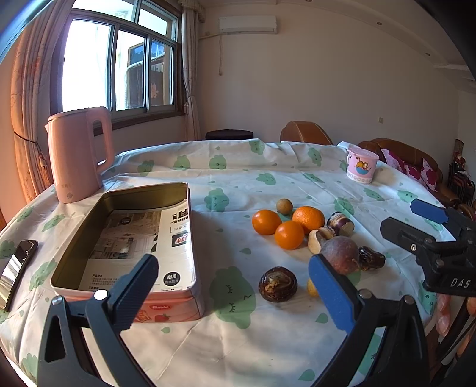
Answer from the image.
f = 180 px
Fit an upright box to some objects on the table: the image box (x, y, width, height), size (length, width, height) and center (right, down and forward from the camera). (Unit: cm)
1. dark dried date: [259, 266, 39, 36], [3.1, 3.0, 2.2], [3.7, 8.7, 14.9] cm

